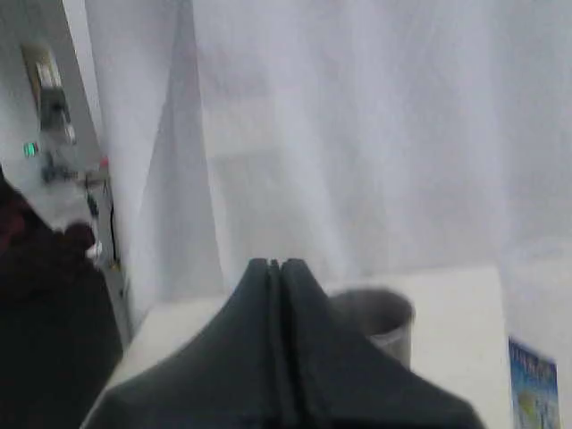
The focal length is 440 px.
the point at <478, 343> depth (from camera) ... 48.1 cm
Distance (the point at <495, 127>, the point at <129, 22>) ... 54.0 cm
sensor-to-point at <130, 99> distance ... 62.5 cm
distance from camera to the point at <266, 65> ... 62.4 cm
sensor-to-point at <129, 22> distance ... 59.7 cm
farther target (the point at <294, 121>, the point at <208, 357>) ... the point at <294, 121>
viewer distance to the point at <495, 127> ... 65.4 cm
